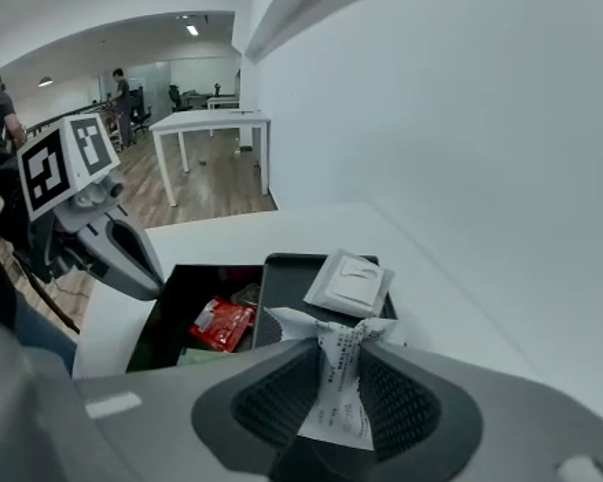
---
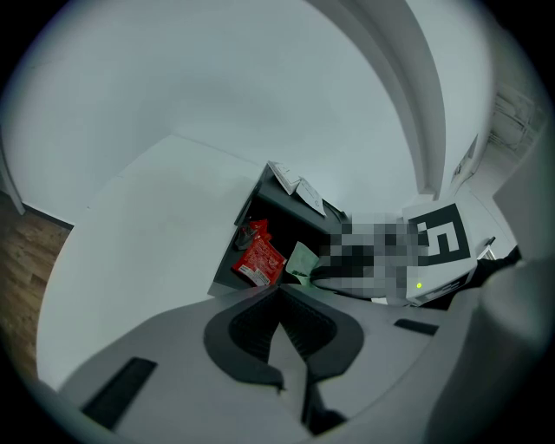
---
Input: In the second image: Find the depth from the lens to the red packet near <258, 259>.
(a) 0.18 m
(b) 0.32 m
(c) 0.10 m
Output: a
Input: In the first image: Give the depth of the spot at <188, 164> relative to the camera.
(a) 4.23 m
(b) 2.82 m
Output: b
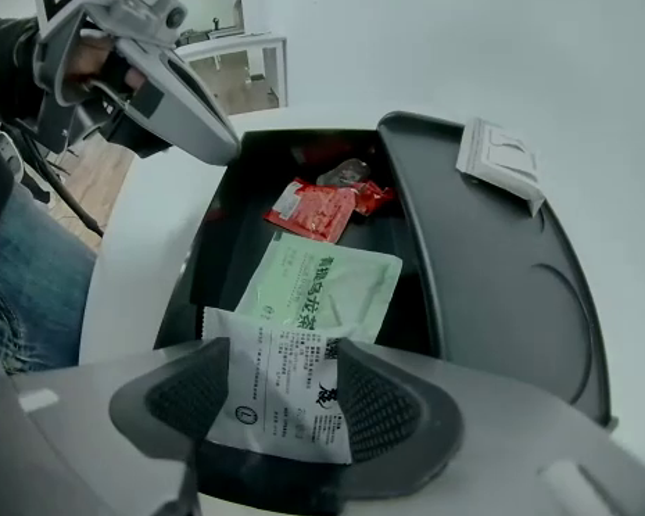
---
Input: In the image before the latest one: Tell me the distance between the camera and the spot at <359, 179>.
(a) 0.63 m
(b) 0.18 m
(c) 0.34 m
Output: a
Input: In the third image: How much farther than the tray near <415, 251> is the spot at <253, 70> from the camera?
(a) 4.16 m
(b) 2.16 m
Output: b
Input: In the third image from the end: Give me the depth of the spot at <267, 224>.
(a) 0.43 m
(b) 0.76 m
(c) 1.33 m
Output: a
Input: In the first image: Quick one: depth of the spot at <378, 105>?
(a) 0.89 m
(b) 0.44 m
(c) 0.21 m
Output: b
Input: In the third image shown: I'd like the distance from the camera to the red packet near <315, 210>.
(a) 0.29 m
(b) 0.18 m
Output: b
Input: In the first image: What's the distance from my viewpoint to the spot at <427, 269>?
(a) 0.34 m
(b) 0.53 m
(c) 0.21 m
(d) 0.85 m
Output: a
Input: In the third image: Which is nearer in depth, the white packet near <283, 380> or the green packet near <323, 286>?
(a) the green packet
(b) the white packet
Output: b
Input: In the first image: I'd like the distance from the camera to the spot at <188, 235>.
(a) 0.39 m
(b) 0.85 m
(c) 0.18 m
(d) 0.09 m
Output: a
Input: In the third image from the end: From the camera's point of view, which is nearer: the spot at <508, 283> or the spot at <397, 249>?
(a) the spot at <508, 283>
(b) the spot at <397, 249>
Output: a
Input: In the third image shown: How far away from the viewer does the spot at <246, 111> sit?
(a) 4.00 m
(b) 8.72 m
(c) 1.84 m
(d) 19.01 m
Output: c
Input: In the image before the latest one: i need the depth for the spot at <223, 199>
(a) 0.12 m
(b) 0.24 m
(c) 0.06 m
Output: b
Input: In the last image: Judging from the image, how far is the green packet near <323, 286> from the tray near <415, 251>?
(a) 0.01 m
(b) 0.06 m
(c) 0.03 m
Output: b
